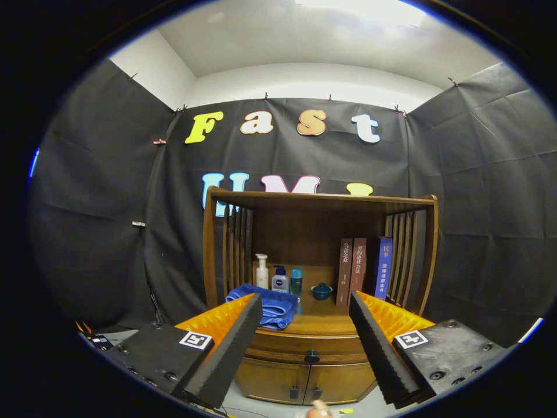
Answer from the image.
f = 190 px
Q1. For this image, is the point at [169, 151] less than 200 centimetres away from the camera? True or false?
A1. true

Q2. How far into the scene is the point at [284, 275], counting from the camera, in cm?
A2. 61.1 centimetres

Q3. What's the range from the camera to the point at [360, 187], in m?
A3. 1.027 metres

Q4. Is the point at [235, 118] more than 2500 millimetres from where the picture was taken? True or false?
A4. false

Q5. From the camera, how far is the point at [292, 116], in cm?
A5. 117.8 centimetres

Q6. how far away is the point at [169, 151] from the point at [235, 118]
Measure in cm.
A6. 56.4 centimetres

